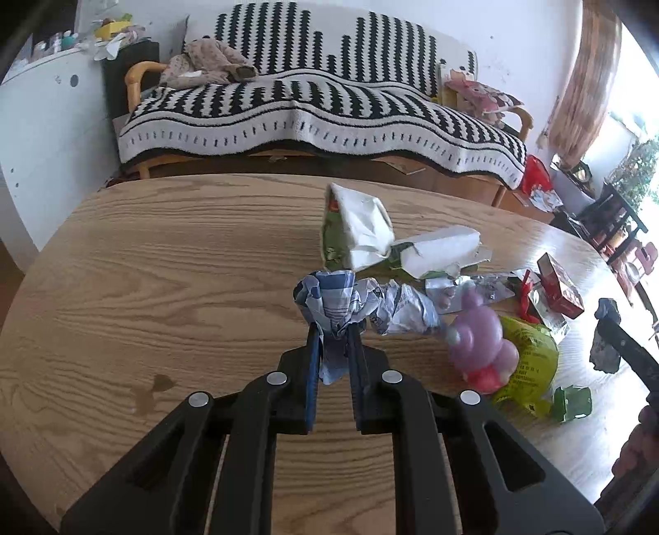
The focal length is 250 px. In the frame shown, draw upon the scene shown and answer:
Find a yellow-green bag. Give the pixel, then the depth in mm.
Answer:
(531, 362), 134 mm

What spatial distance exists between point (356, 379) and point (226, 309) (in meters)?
0.140

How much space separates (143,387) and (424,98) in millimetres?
1461

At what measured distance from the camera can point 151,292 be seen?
183 mm

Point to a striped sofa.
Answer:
[309,111]

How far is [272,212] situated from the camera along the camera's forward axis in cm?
27.1

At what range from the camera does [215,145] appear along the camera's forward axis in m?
0.666

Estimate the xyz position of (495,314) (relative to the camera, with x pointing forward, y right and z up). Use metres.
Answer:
(0.152, 0.118, -0.034)

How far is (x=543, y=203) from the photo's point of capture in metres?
1.674

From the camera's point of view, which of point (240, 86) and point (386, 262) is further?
point (240, 86)

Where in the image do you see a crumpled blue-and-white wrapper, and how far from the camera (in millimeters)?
[330,296], 116 millimeters

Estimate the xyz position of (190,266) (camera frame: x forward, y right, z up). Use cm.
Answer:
(20.9, -12.9, 0.1)

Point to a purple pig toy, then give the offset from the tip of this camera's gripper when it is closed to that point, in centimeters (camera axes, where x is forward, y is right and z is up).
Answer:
(480, 333), offset (1.3, 10.0, -1.0)

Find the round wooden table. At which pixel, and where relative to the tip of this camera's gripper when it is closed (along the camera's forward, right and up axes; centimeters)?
[165,288], offset (5.8, -14.5, 1.6)

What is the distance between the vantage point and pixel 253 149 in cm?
70.5

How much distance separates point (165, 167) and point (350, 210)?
0.944 metres

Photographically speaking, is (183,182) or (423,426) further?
(183,182)

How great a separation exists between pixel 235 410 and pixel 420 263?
18.4 cm

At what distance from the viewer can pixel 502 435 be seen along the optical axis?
4.7cm

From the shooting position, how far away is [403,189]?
343 millimetres

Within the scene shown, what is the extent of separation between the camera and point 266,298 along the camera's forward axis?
19.9 cm

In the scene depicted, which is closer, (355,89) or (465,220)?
(465,220)
